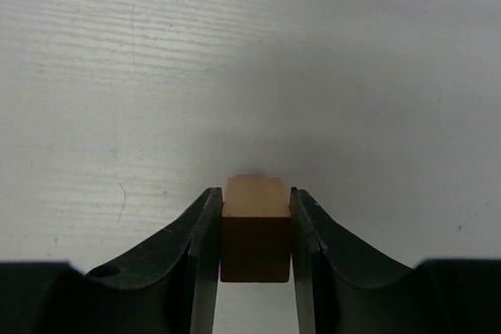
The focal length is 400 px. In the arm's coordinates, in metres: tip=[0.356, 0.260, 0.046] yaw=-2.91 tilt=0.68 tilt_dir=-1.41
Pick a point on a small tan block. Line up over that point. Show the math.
Small tan block: pixel (255, 217)
Going straight down, the gripper lands at: (255, 197)
Gap right in the picture: about 0.000 m
Gap up in the picture: about -0.002 m
Picture right, in the arm's axes = (cos(yaw), sin(yaw)) = (cos(-2.91), sin(-2.91)) = (-0.973, -0.230)
Picture up, in the arm's axes = (-sin(yaw), cos(yaw)) = (0.230, -0.973)
Move = gap right * picture right + gap up * picture up = 0.000 * (-0.973, -0.230) + (-0.002) * (0.230, -0.973) = (0.000, 0.002) m
New position = tip + move = (0.356, 0.260) + (0.000, 0.002) = (0.356, 0.262) m
Distance to move = sqrt(0.000^2 + 0.002^2) = 0.002 m
Lined up before the move (within 0.02 m)? 0.002 < 0.02, so yes
